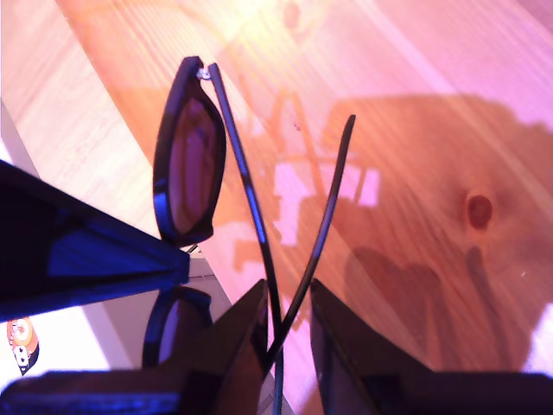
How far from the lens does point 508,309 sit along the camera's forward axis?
0.190m

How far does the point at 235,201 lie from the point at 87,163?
0.460 feet

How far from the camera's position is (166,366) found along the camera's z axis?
0.260ft

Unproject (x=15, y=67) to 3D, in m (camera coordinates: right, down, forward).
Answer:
(-0.241, -0.129, 0.353)

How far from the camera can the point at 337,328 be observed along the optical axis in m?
0.095

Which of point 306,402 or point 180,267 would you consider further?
point 306,402

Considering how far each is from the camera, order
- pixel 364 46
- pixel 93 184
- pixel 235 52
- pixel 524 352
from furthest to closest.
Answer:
pixel 93 184 > pixel 235 52 > pixel 364 46 > pixel 524 352

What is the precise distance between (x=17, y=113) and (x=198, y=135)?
30.0 centimetres

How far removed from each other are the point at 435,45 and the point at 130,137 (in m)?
0.214

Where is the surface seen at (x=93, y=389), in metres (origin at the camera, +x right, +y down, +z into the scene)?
(-0.026, 0.025, 0.054)

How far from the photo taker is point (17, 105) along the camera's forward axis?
1.148 ft

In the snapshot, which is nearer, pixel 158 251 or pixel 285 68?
pixel 158 251

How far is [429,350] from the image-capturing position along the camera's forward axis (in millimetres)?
204

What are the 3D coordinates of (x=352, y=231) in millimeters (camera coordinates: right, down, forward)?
(40, 12, 221)

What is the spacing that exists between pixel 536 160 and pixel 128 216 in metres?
0.259

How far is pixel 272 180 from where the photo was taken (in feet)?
0.795

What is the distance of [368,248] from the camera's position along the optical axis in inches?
8.57

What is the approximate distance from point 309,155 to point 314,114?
0.024m

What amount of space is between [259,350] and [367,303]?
0.121 metres

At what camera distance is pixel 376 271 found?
21.6cm

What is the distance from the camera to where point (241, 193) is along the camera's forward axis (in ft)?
0.824

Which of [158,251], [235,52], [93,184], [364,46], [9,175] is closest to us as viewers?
[9,175]
